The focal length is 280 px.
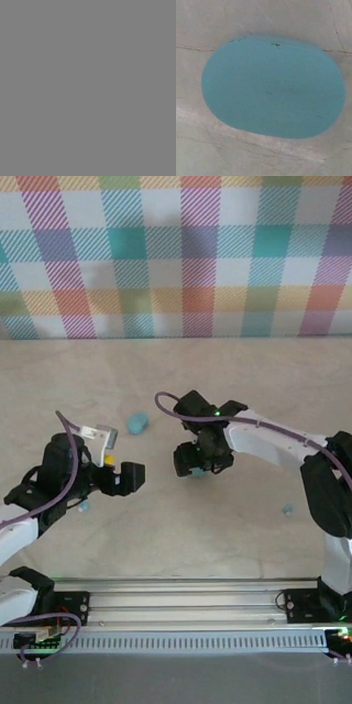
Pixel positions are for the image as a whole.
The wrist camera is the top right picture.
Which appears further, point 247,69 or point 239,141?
point 239,141

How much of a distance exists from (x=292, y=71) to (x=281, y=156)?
5.8 cm

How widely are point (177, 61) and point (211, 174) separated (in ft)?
0.219

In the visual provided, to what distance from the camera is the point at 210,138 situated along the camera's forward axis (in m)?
0.153

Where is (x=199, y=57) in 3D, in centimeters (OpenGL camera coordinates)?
(-3.2, 1.5, -13.8)

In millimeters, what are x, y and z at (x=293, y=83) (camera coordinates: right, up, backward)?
(12, 2, -114)

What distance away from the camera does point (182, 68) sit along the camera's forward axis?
14.1cm

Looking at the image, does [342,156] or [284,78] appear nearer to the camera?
[284,78]

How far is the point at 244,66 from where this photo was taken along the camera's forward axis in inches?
4.52

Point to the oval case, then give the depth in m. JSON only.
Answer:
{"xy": [274, 87], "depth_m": 0.116}

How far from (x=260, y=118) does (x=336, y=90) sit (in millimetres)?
34

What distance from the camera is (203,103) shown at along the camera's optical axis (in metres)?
0.146

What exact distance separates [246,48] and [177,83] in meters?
0.051

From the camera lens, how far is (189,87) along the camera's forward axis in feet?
0.472

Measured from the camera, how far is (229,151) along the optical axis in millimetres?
154

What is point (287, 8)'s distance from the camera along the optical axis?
126 millimetres

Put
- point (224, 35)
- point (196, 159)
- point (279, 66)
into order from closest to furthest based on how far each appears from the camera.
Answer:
1. point (279, 66)
2. point (224, 35)
3. point (196, 159)

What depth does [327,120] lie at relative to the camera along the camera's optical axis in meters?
0.120
